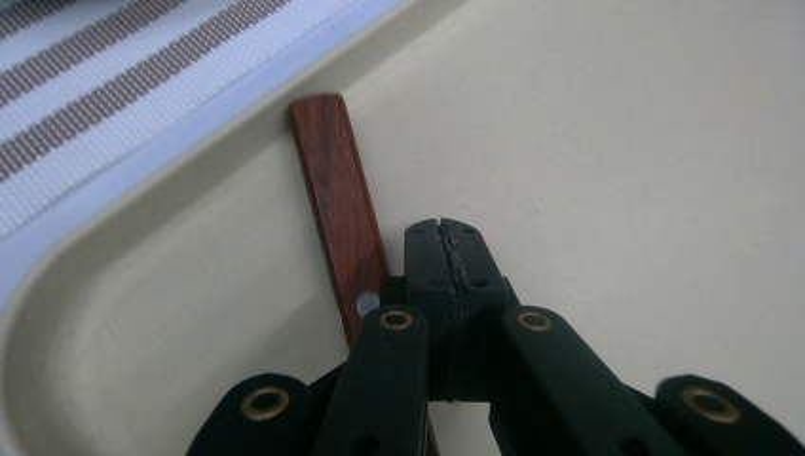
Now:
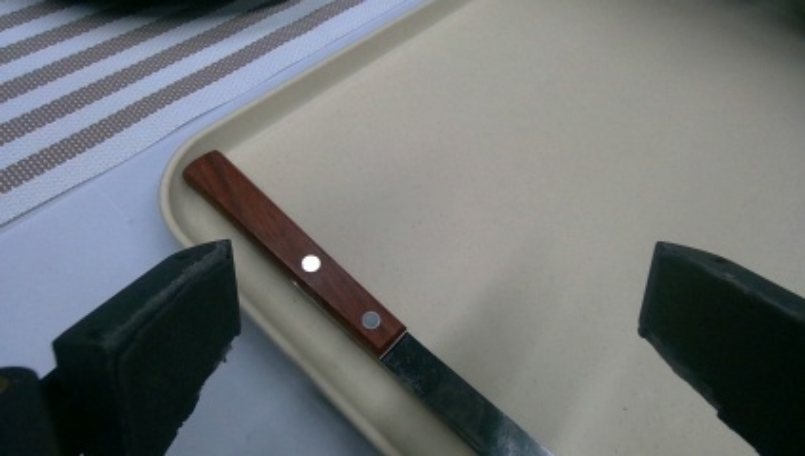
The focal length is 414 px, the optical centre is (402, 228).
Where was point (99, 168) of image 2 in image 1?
out of view
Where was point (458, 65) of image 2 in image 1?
[497, 78]
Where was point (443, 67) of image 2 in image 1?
[473, 81]
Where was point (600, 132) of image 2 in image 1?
[708, 200]
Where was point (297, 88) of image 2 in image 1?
[237, 138]
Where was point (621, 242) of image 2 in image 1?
hidden
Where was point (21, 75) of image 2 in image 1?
out of view
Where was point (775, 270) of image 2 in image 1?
out of view
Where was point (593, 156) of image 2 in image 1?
[694, 247]
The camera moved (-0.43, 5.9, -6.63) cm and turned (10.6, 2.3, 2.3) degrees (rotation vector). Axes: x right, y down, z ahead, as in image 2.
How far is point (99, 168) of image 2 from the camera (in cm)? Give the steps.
Same point in image 1: out of view, so can't triangulate
Depth by eye ≈ 16.0 cm
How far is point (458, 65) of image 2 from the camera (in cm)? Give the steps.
Same point in image 1: (497, 78)
Lens distortion: small
Without the rotation = (497, 78) rotated by (-10.6, -2.3, -2.3) degrees = (471, 158)
Shift in y = 158 - 65 = 93 px
Pixels from centre = 158 - 228 = -70 px
Depth = (focal length × move down - pixels from centre × move ahead) / shift = (414 × 5.9 - (-70) × (-6.63)) / 93 = (2442.6 - 464.1) / 93 = 1978.5 / 93 = 21.3 cm
